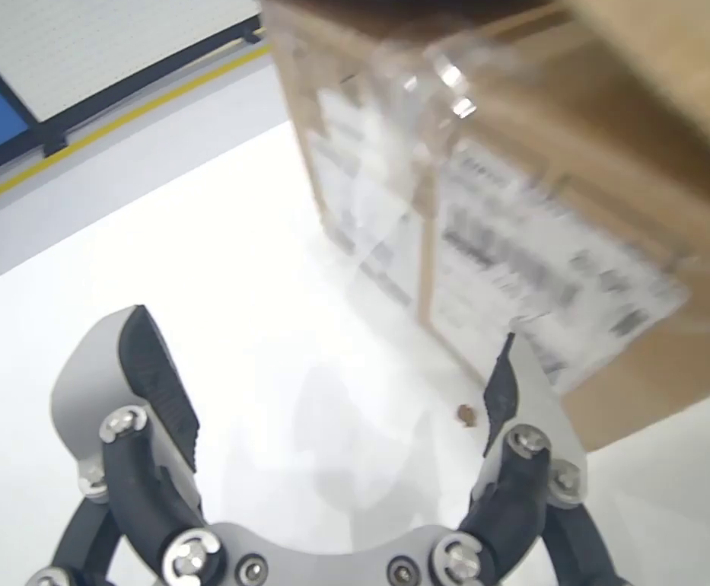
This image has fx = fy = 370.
Along the optical axis, the spot at (216, 237) is offset behind the spot at (560, 527) by 9.6 in.
In this image, the depth of the spot at (1, 457) is roughly 8.9 in.
Checking the spot at (163, 258) against the spot at (217, 118), the one with less depth is the spot at (163, 258).
Seen from the camera, the spot at (148, 128) lies at a depth of 66.2 in.
The spot at (172, 48) sits 72.8 in from the camera.
As the crow flies, the spot at (172, 48) to the spot at (148, 128) is 20.5 in.
A straight line from the spot at (163, 258) to the spot at (217, 118) would be 62.6 in long.
